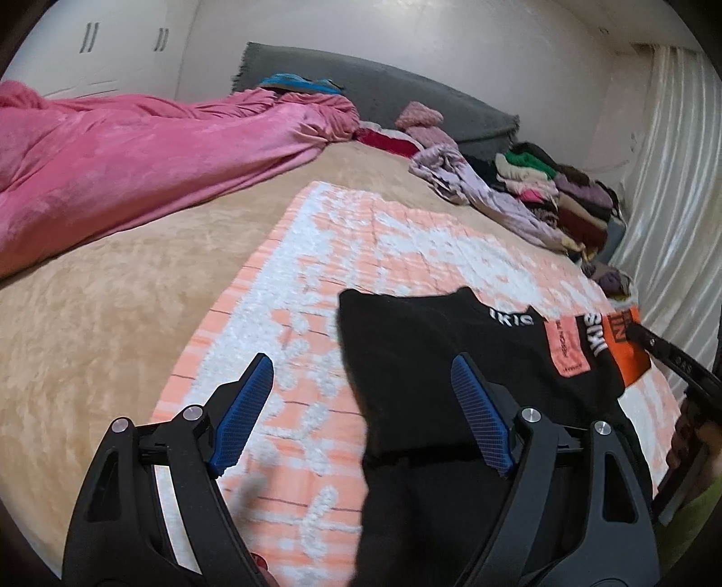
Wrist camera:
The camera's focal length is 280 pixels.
The distance from the camera to the point at (425,81) is 63.8 inches.
The actual distance between the point at (219,427) and the point at (293,437) is close to 4.5 inches.
The camera sees the point at (311,76) at a depth of 60.4 inches.
In this photo, of the point at (247,509) and the point at (219,427), the more distant one is the point at (247,509).
The point at (391,193) lies at roughly 28.7 inches from the camera.
